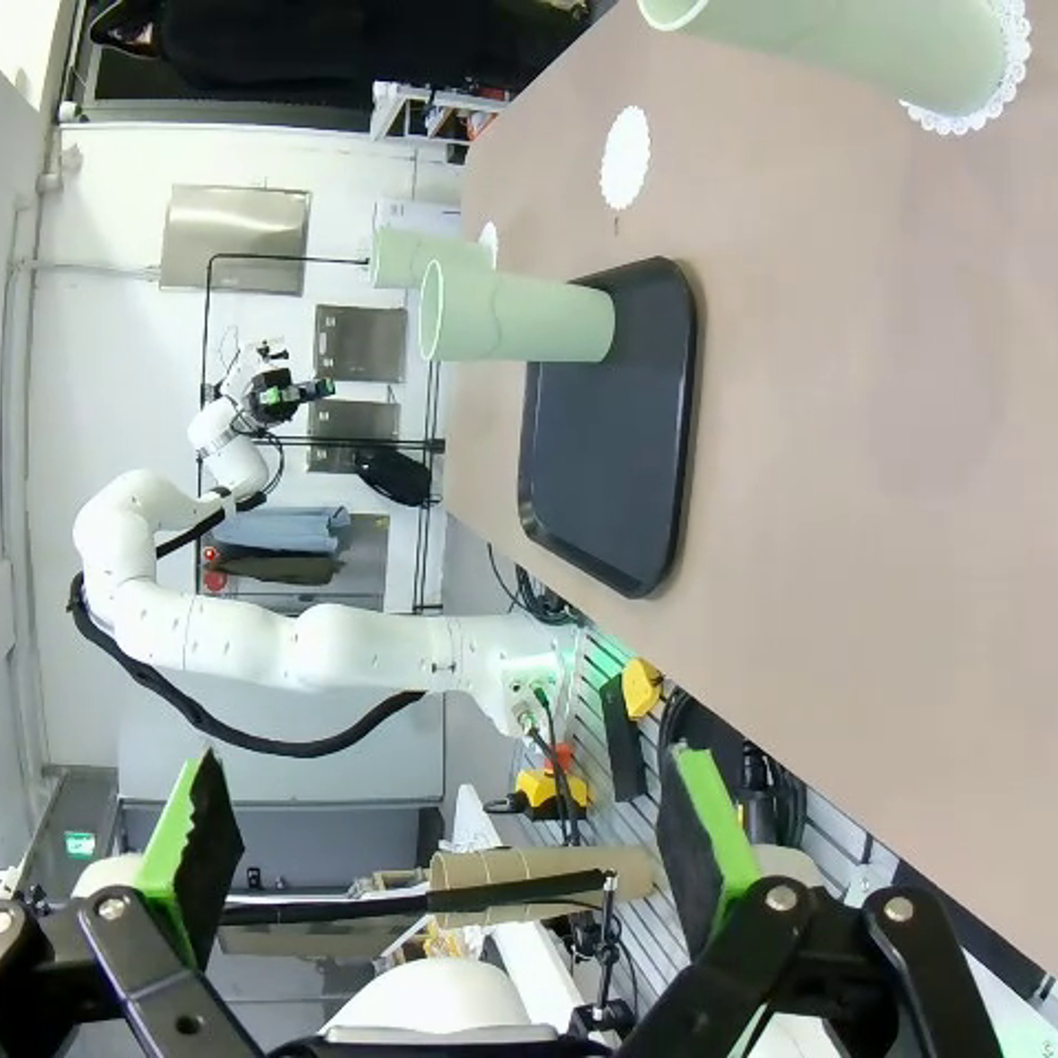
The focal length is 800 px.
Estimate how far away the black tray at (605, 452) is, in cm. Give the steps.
True span ≈ 26.3 cm
Edge pixels: (594, 575), (619, 268)
Apparent span = sqrt((619 - 594)^2 + (575 - 268)^2) = 308 px
Distance from the camera = focal length * true span / apparent span = 800 * 26.3 / 308 = 68.3 cm
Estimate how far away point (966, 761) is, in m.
0.295
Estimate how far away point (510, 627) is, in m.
1.138
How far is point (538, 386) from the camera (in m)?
0.841
